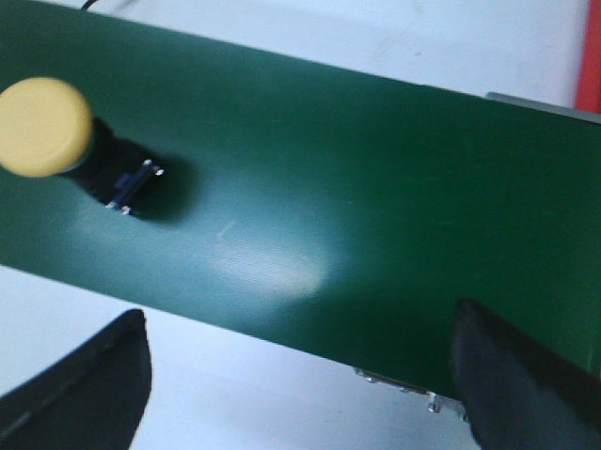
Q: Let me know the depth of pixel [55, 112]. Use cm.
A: 15.5
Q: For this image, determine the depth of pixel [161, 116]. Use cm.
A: 24.1
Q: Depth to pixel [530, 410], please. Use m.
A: 0.081
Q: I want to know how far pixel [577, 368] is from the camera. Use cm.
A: 8.0
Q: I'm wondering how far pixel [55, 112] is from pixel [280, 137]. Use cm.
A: 11.0
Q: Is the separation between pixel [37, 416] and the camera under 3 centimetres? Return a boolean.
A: False
